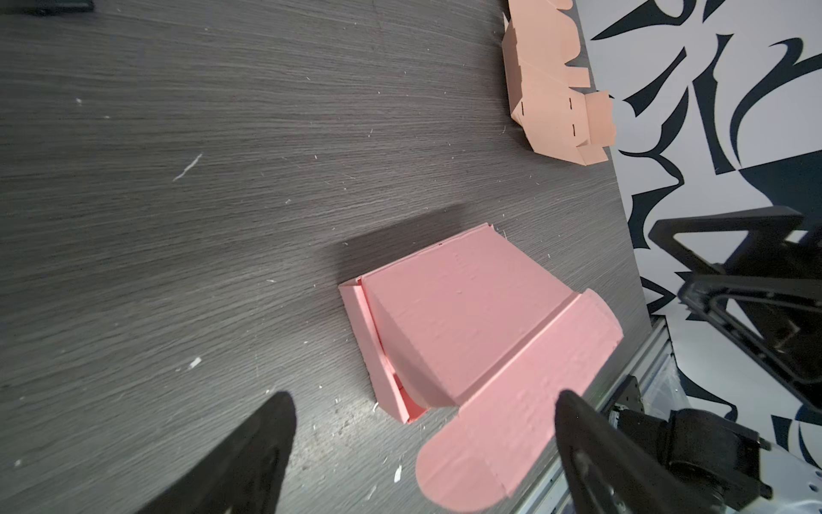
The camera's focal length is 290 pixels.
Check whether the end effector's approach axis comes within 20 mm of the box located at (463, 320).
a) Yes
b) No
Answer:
b)
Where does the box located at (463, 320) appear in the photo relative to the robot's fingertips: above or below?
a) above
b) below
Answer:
a)
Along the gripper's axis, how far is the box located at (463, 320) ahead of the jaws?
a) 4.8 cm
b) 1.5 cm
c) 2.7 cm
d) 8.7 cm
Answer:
d)
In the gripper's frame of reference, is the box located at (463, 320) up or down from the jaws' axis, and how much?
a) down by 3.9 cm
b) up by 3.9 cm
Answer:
a)
